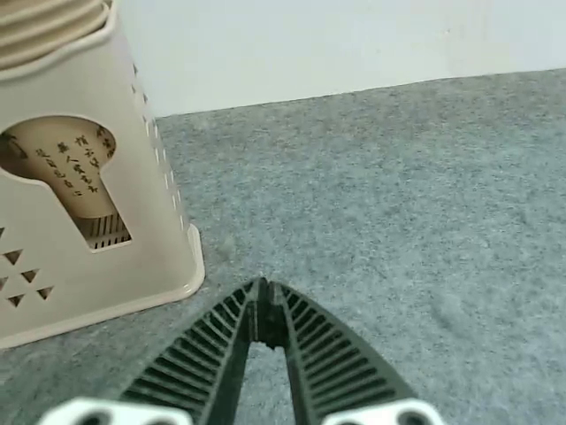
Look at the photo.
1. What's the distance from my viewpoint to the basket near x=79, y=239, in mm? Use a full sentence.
From where the picture was taken, the basket near x=79, y=239 is about 205 mm away.
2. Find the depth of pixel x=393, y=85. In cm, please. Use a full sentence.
Measured from the camera, pixel x=393, y=85 is 44.9 cm away.
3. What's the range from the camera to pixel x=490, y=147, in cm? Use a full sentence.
The distance between the lens and pixel x=490, y=147 is 34.7 cm.
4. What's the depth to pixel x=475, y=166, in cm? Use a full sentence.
The distance from the camera to pixel x=475, y=166 is 32.8 cm.
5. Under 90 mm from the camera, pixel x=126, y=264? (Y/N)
N.
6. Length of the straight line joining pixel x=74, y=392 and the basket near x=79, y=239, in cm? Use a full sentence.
Measured point to point, pixel x=74, y=392 and the basket near x=79, y=239 are 8.2 cm apart.
